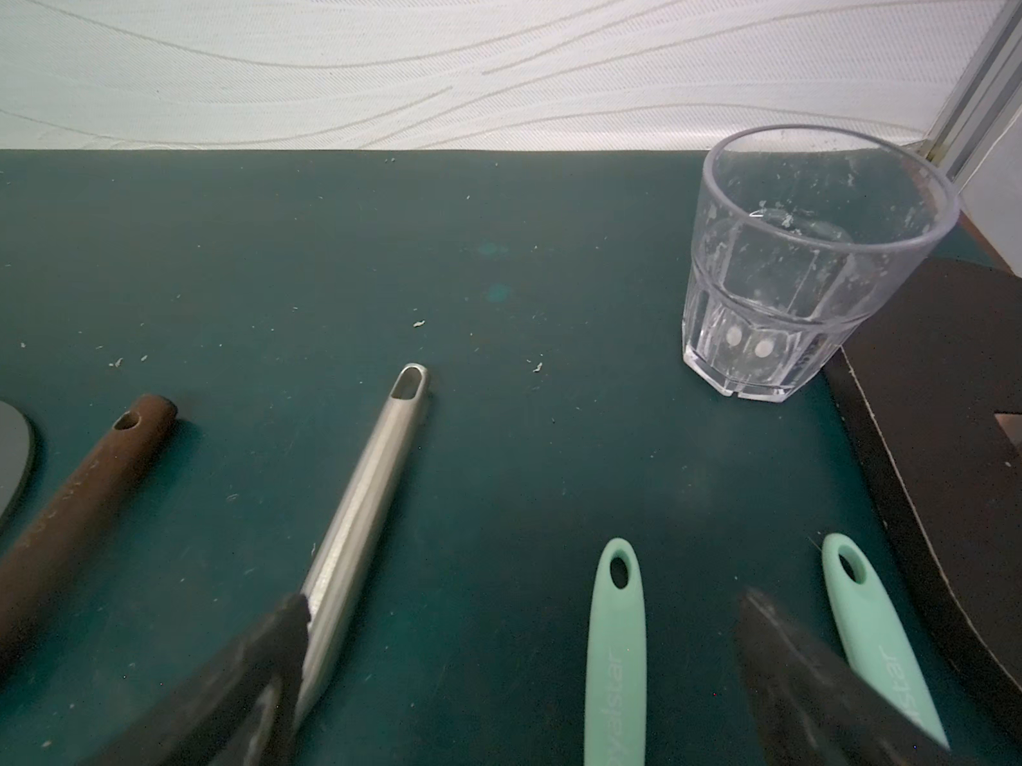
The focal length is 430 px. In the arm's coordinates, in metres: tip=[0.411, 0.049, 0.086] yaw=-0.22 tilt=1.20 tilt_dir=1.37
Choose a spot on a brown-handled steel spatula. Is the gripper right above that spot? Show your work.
Brown-handled steel spatula: at (26, 571)
Spot straight below the gripper: (527, 681)
Error right in the image ≈ -0.195 m
Error up in the image ≈ 0.031 m
Image right, in the arm's axes = (cos(yaw), sin(yaw)) = (cos(-0.22), sin(-0.22)) = (0.976, -0.218)
Image up, in the arm's axes = (-sin(yaw), cos(yaw)) = (0.218, 0.976)
Move = error right · image right + error up · image up = -0.195 · (0.976, -0.218) + 0.031 · (0.218, 0.976) = (-0.184, 0.073) m
Target = tip + move = (0.411, 0.049) + (-0.184, 0.073) = (0.227, 0.122) m
Distance to move = √((-0.184)² + 0.073²) = 0.198 m
Lined up (within 0.02 m)? 0.198 ≥ 0.02, so no
